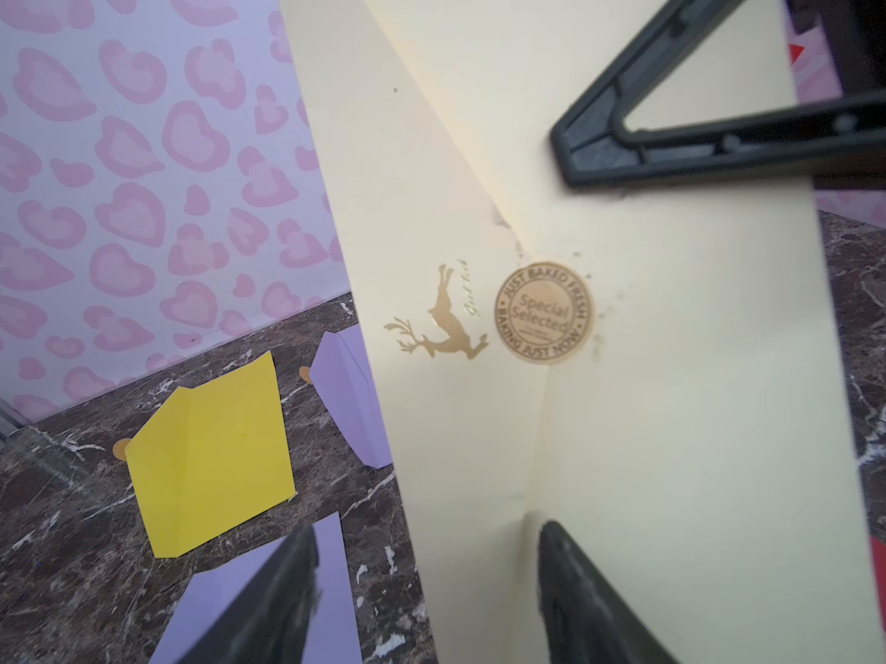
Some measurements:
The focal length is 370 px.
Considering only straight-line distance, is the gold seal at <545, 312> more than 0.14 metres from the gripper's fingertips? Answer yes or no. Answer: no
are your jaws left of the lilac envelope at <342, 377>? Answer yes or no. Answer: no
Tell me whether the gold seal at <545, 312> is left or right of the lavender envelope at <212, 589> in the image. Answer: right
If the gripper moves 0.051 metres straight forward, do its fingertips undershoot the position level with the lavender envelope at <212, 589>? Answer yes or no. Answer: yes
